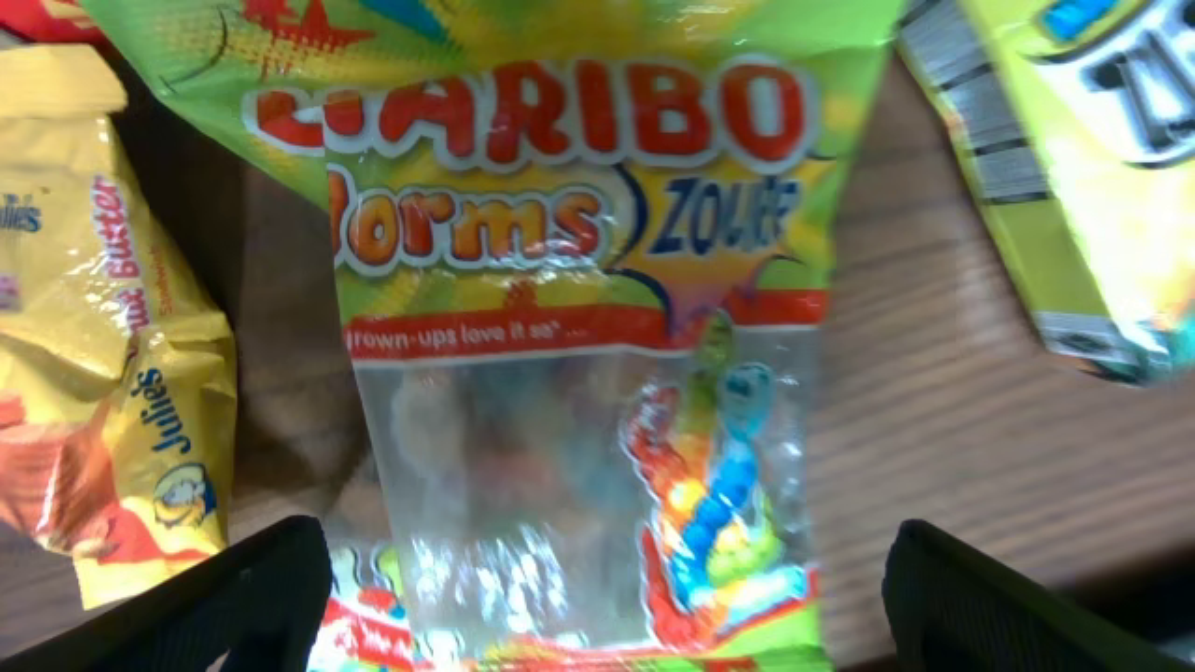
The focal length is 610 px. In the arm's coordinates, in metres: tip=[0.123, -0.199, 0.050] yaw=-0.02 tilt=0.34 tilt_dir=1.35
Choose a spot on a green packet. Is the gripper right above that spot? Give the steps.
Green packet: pixel (1082, 168)
Spot straight below the gripper: (588, 482)
Error right in the image ≈ 0.099 m
Error up in the image ≈ 0.065 m
Image right, in the arm's axes = (cos(yaw), sin(yaw)) = (cos(-0.02), sin(-0.02)) = (1.000, -0.020)
Image up, in the arm's axes = (-sin(yaw), cos(yaw)) = (0.020, 1.000)
Move = error right × image right + error up × image up = 0.099 × (1.000, -0.020) + 0.065 × (0.020, 1.000) = (0.100, 0.063) m
Goal = tip + move = (0.123, -0.199) + (0.100, 0.063) = (0.223, -0.136) m
Length of the move = √(0.100² + 0.063²) = 0.118 m
Lined up (within 0.02 m)? 0.118 ≥ 0.02, so no
